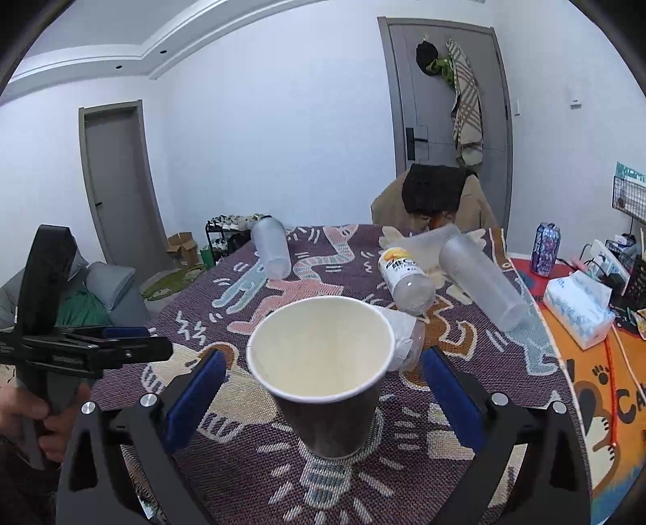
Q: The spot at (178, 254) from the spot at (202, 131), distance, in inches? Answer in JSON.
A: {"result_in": 53.1}
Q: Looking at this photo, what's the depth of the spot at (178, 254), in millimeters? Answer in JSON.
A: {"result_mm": 2436}
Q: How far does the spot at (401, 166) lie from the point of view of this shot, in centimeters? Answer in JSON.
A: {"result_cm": 157.0}
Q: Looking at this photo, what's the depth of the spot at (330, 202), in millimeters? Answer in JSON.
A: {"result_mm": 1877}
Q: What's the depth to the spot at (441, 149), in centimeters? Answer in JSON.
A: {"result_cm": 141.1}
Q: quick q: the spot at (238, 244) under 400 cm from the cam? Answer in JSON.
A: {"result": true}
